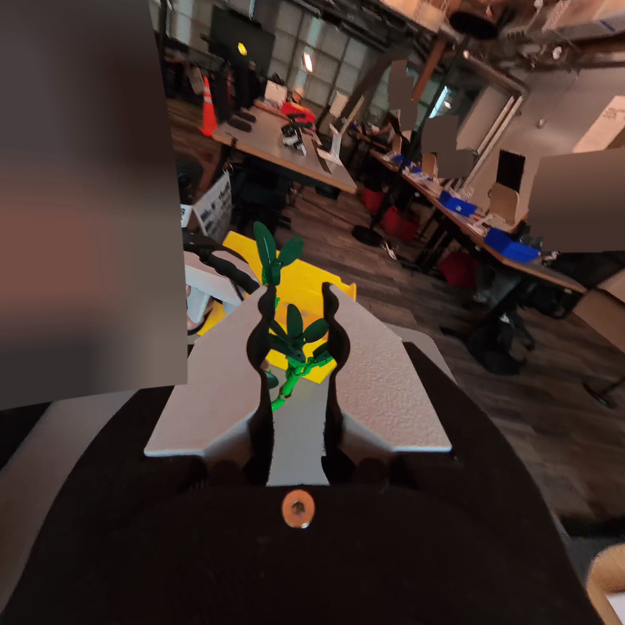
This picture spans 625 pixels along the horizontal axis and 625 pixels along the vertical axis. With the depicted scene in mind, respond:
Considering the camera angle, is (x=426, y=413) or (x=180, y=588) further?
(x=426, y=413)

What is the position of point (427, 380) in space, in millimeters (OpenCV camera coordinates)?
(32, 19, 82)

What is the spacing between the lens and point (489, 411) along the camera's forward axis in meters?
1.785

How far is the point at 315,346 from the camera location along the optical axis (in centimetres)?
43.9

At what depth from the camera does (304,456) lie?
15.15 inches

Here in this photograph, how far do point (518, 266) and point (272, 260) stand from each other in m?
2.142

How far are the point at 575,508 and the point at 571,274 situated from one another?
5.083ft

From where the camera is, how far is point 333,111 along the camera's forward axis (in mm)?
4675

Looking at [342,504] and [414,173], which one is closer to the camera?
[342,504]

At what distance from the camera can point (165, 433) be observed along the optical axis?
66 millimetres

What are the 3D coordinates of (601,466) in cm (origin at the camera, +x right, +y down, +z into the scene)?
(173.3, 92.3, 178.4)

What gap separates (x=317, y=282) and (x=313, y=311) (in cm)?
7.1

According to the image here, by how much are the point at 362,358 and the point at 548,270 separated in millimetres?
2560

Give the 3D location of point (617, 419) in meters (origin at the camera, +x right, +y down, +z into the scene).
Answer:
(2.342, 0.826, 2.289)

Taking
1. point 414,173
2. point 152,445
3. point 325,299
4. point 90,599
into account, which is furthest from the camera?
point 414,173

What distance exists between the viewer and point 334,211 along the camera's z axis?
376.4 cm

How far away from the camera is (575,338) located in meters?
3.388

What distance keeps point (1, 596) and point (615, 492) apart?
2.520 m

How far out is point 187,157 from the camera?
0.281 m

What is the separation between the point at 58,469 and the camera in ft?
0.912

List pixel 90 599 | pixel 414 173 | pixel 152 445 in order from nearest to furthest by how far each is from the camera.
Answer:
pixel 90 599, pixel 152 445, pixel 414 173

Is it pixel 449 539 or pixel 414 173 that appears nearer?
pixel 449 539

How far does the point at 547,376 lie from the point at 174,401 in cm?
309.5
